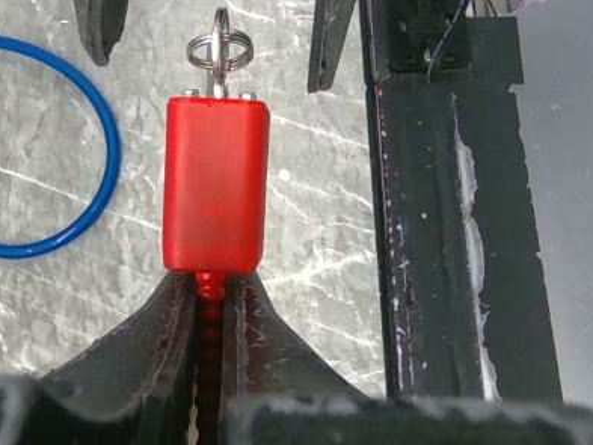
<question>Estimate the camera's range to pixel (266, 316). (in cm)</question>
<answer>10.6</answer>
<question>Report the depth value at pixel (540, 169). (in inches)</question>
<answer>21.5</answer>
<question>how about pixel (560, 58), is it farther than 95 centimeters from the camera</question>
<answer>no</answer>
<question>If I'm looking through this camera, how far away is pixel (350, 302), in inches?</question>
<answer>20.7</answer>
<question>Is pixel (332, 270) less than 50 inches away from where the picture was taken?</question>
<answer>yes</answer>
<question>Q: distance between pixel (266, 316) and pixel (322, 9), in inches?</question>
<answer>2.3</answer>
